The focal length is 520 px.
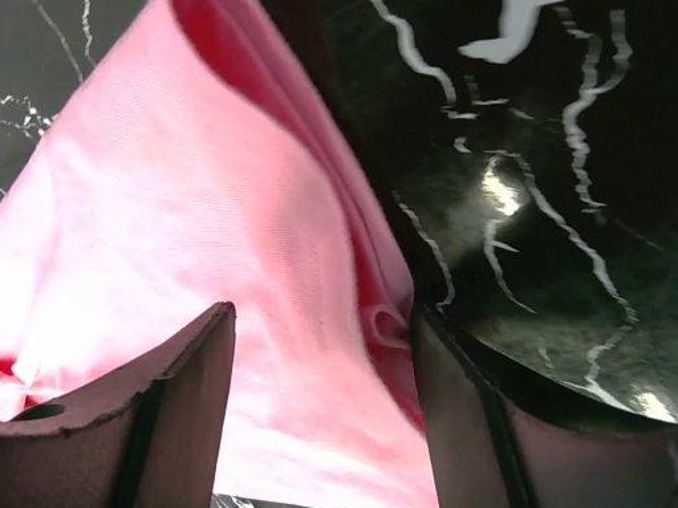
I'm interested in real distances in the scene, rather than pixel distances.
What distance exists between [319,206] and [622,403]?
0.092m

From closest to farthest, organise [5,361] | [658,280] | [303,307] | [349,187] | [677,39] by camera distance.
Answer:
[677,39] → [658,280] → [349,187] → [303,307] → [5,361]

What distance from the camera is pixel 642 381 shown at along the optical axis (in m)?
0.125

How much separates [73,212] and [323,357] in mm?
115

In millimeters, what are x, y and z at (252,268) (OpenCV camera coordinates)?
(-28, 5, 168)

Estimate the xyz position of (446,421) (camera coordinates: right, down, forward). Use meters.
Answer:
(0.022, 0.034, 0.107)

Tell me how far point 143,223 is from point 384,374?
99 millimetres

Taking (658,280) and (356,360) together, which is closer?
(658,280)

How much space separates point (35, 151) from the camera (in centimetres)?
21.6

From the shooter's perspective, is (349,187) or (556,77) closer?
(556,77)

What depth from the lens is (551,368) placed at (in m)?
0.138

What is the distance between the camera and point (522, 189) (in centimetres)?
11.3

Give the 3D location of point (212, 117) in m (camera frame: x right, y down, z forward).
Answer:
(-0.032, -0.034, 0.130)

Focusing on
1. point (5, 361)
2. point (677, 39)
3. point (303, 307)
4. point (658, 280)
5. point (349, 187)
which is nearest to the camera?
point (677, 39)

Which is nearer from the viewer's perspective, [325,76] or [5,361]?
[325,76]

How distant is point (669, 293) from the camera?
0.359 feet

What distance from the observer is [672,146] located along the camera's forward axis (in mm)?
93

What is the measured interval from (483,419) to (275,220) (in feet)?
0.279

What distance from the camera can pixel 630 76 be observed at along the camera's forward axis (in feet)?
0.295

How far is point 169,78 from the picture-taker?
125 mm

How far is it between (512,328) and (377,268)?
39 mm

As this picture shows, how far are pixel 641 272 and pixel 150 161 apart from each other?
0.437ft

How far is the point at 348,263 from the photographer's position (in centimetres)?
14.4
